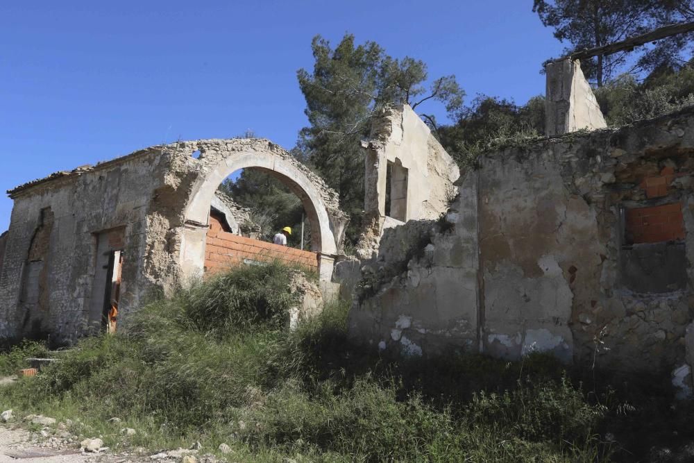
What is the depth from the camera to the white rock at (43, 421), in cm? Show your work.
Edges: (31, 418), (55, 422)
Physical size across the view ~ 31.1 cm
Size in the image = sqrt((55 - 31)**2 + (422 - 418)**2) = 24 px
Focal length ~ 600 px
Distance = focal length * physical size / size in the image = 600 * 31.1 / 24 = 777.5 cm
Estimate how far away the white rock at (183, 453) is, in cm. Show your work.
Edges: (167, 455), (196, 451)
Physical size across the view ~ 29.3 cm
Size in the image = sqrt((196 - 167)**2 + (455 - 451)**2) = 29 px
Distance = focal length * physical size / size in the image = 600 * 29.3 / 29 = 606.2 cm
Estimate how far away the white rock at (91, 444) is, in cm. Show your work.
Edges: (80, 445), (103, 445)
Physical size across the view ~ 24.9 cm
Size in the image = 103 - 80 = 23 px
Distance = focal length * physical size / size in the image = 600 * 24.9 / 23 = 649.6 cm
